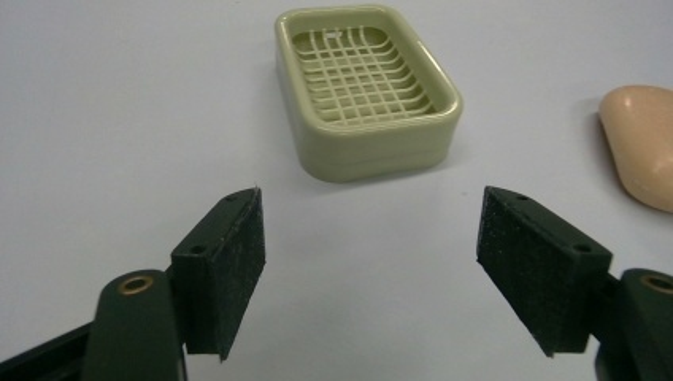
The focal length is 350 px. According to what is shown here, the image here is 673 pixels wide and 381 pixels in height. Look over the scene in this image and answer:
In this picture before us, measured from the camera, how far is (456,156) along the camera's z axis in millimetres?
196

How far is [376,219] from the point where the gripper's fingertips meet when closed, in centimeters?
5.5

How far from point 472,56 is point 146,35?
0.801ft

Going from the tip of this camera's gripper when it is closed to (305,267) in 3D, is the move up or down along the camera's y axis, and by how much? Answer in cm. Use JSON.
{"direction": "down", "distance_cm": 2.6}

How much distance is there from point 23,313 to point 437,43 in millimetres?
291

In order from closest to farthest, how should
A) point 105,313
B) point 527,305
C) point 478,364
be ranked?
point 105,313, point 527,305, point 478,364

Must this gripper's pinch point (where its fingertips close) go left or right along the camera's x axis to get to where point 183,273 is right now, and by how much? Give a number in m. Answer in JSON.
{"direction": "left", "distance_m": 0.039}

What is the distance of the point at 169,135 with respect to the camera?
19.4 cm

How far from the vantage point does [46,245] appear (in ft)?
0.494

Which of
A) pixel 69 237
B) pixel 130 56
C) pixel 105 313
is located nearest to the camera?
pixel 105 313

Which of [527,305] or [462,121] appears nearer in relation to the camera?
[527,305]

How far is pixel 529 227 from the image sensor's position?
7.9cm

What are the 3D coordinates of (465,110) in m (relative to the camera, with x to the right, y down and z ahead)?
(0.083, -0.052, 0.220)

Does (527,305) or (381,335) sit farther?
(381,335)

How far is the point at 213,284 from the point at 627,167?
0.209 meters

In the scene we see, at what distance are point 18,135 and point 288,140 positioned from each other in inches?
5.84

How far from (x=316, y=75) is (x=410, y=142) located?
0.077m

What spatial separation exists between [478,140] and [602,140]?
0.259 feet

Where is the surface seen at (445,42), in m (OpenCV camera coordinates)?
(0.085, -0.117, 0.270)

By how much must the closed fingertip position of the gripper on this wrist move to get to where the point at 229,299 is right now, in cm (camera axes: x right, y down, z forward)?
(-3.3, 1.6, -4.0)

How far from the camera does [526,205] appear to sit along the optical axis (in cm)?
8.7

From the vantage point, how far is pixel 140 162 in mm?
181

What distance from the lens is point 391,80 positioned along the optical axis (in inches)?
8.18

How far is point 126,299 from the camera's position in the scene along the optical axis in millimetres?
61

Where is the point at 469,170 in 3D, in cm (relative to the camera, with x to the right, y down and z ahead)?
(7.3, -1.1, 18.9)

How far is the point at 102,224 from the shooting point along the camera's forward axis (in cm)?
15.8

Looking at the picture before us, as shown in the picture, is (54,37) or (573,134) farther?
(54,37)
